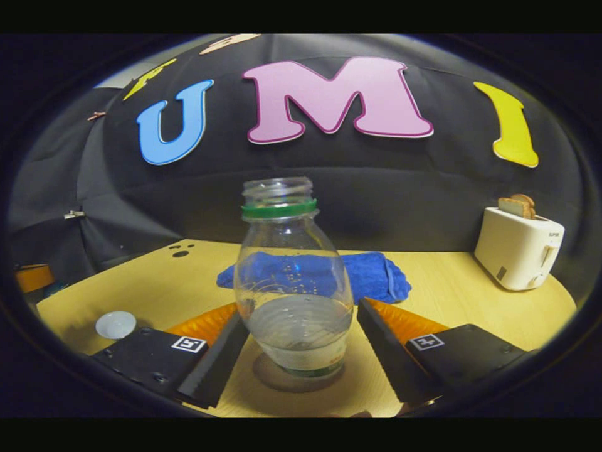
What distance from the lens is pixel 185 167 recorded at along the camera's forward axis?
17.09 inches

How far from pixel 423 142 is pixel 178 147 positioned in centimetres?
56.0

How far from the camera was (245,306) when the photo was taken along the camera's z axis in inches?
3.95

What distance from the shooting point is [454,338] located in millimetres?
60

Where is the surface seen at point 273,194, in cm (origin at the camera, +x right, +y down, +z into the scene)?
(-1.2, -1.6, 8.9)

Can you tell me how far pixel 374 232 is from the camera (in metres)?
0.42

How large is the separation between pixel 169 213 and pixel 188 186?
5.92 inches

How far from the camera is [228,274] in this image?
360mm

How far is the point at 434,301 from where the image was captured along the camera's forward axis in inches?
9.29

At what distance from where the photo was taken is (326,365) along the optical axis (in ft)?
0.39

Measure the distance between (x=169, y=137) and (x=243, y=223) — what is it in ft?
1.13

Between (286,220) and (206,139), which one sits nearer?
(286,220)

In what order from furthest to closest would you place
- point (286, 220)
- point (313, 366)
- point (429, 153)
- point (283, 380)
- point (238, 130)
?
point (238, 130) → point (429, 153) → point (283, 380) → point (313, 366) → point (286, 220)

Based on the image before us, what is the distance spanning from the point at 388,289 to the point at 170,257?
55.3 cm

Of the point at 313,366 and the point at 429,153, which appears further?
the point at 429,153

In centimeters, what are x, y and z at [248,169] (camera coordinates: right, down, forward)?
(-11.6, -14.1, 41.3)

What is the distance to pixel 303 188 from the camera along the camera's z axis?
0.307 feet
